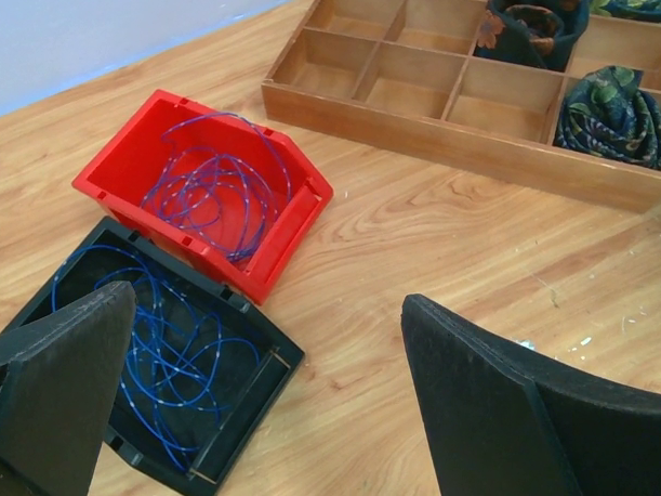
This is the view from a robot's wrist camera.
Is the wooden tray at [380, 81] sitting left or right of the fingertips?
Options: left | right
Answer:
right
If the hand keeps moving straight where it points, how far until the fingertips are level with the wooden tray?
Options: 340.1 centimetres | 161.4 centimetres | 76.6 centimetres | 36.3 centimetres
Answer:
36.3 centimetres
